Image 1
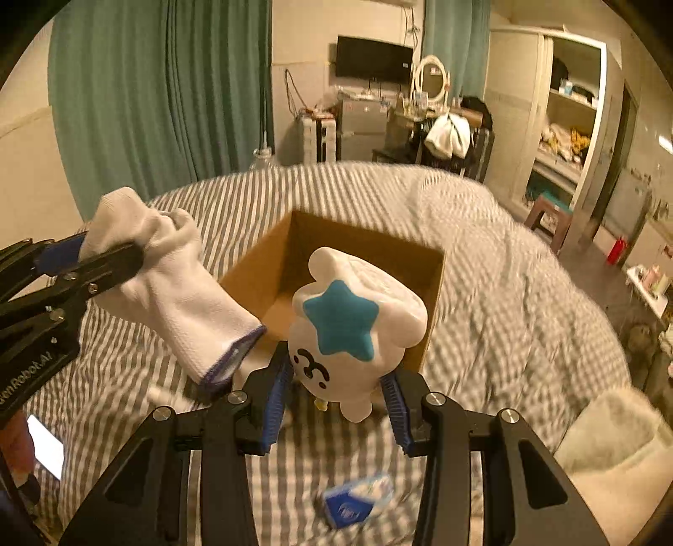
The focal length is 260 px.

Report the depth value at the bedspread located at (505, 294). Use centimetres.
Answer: 40.6 cm.
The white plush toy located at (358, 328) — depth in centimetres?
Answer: 8.2 cm.
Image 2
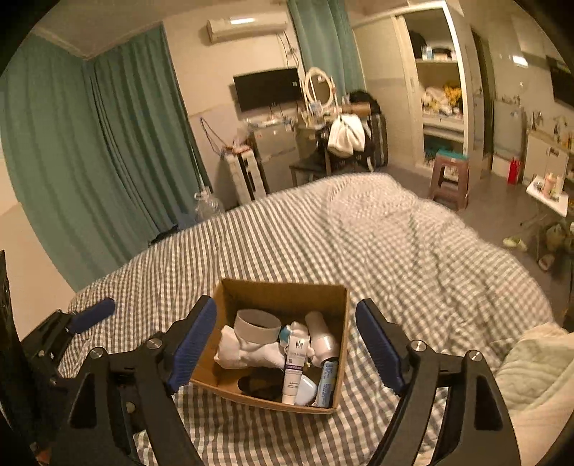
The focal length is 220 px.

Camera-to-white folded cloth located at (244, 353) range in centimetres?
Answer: 32.0 cm.
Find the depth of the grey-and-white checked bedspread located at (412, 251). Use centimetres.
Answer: 48.1 cm.
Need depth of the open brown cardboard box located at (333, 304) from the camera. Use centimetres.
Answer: 34.5 cm.
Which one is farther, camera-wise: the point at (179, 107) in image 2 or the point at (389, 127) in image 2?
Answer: The point at (389, 127) in image 2.
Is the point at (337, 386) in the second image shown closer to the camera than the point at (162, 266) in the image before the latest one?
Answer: Nope.
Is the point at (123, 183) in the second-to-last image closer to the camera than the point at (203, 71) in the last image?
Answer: Yep.
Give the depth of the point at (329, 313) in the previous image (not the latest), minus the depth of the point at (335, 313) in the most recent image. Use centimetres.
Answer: -27.4 cm.
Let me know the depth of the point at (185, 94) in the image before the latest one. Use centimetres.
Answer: 157.4 cm.
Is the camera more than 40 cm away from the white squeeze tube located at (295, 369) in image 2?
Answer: Nope.
